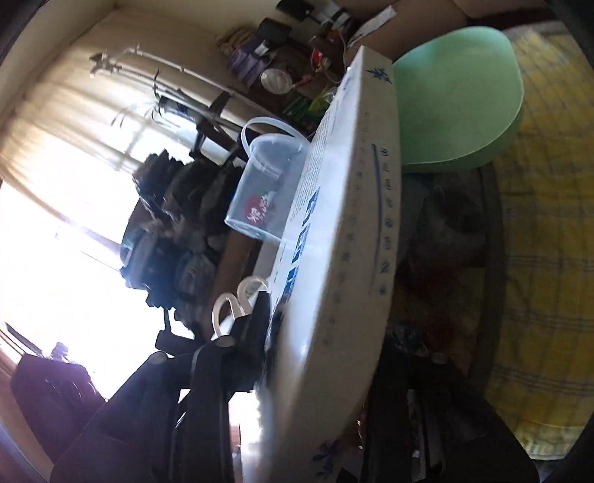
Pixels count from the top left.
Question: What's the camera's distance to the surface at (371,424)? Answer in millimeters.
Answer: 42 mm.

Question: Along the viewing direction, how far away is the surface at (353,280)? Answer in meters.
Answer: 0.064 m.

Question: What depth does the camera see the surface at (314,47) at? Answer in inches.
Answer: 28.3 in.

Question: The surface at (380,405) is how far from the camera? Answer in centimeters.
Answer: 4.8 cm.

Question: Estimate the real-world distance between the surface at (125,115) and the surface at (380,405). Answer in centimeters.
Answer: 179.4 cm.

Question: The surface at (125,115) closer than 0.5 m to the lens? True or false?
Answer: False.

